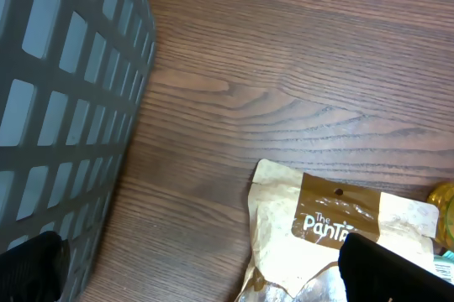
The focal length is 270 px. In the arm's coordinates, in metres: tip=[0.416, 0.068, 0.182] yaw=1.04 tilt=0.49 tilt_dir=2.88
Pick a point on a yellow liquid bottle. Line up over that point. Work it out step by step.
Yellow liquid bottle: pixel (445, 197)
Going straight down, the gripper lands at: (219, 188)
Offset right in the image ~ 0.193 m
Offset up in the image ~ -0.001 m
Image right, in the arm's axes = (cos(yaw), sin(yaw)) = (cos(1.04), sin(1.04)) = (0.506, 0.862)
Image up, in the arm's axes = (-sin(yaw), cos(yaw)) = (-0.862, 0.506)
Move = offset right * image right + offset up * image up = 0.193 * (0.506, 0.862) + (-0.001) * (-0.862, 0.506) = (0.099, 0.166) m
Goal = tip + move = (0.416, 0.068) + (0.099, 0.166) = (0.515, 0.234) m
Length of the move = sqrt(0.099**2 + 0.166**2) = 0.193 m
Lined up before the move (within 0.02 m)? 0.193 >= 0.02, so no
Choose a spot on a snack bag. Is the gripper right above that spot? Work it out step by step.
Snack bag: pixel (307, 209)
Going straight down, the gripper lands at: (219, 188)
Offset right in the image ~ 0.078 m
Offset up in the image ~ -0.013 m
Image right, in the arm's axes = (cos(yaw), sin(yaw)) = (cos(1.04), sin(1.04)) = (0.506, 0.862)
Image up, in the arm's axes = (-sin(yaw), cos(yaw)) = (-0.862, 0.506)
Move = offset right * image right + offset up * image up = 0.078 * (0.506, 0.862) + (-0.013) * (-0.862, 0.506) = (0.051, 0.061) m
Goal = tip + move = (0.416, 0.068) + (0.051, 0.061) = (0.467, 0.129) m
Length of the move = sqrt(0.051**2 + 0.061**2) = 0.080 m
Lined up (within 0.02 m)? 0.080 >= 0.02, so no
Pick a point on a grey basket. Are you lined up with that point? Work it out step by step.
Grey basket: pixel (39, 63)
Going straight down, the gripper lands at: (219, 188)
Offset right in the image ~ -0.068 m
Offset up in the image ~ 0.072 m
Image right, in the arm's axes = (cos(yaw), sin(yaw)) = (cos(1.04), sin(1.04)) = (0.506, 0.862)
Image up, in the arm's axes = (-sin(yaw), cos(yaw)) = (-0.862, 0.506)
Move = offset right * image right + offset up * image up = -0.068 * (0.506, 0.862) + 0.072 * (-0.862, 0.506) = (-0.096, -0.022) m
Goal = tip + move = (0.416, 0.068) + (-0.096, -0.022) = (0.320, 0.046) m
Length of the move = sqrt((-0.096)**2 + (-0.022)**2) = 0.098 m
Lined up (within 0.02 m)? 0.098 >= 0.02, so no
